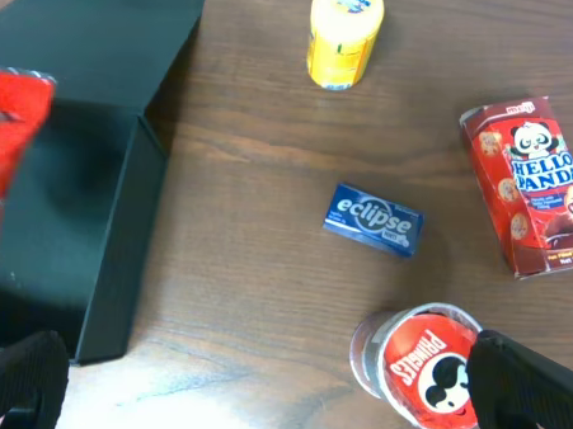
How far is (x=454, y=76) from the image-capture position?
409 millimetres

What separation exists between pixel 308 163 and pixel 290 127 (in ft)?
0.130

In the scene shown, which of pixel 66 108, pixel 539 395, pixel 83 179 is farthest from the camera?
pixel 83 179

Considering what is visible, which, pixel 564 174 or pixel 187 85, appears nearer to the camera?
pixel 564 174

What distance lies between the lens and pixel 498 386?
8.8 cm

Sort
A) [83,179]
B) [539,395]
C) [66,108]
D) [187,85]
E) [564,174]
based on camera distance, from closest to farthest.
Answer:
[539,395], [66,108], [564,174], [83,179], [187,85]

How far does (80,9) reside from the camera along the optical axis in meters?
0.412

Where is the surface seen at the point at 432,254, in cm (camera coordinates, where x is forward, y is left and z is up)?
(36.1, -12.5, -3.4)

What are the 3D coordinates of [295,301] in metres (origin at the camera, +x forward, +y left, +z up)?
(0.348, -0.007, -0.073)

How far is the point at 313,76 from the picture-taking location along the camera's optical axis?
15.58 inches

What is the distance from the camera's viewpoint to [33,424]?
80mm

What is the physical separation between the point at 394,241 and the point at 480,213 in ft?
0.302

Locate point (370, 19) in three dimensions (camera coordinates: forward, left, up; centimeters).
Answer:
(31.9, -6.4, 15.0)

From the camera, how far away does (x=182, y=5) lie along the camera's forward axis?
0.426 metres

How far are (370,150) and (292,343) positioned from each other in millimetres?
186

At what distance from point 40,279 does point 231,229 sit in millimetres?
172

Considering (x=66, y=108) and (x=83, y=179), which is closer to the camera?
(x=66, y=108)

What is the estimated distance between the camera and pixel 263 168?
1.244ft

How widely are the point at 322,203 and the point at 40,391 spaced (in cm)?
30.5

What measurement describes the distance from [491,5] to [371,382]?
395 millimetres

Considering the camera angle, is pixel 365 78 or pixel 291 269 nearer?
pixel 291 269

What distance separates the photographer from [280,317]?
0.344m

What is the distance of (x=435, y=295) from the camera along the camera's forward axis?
0.352 m
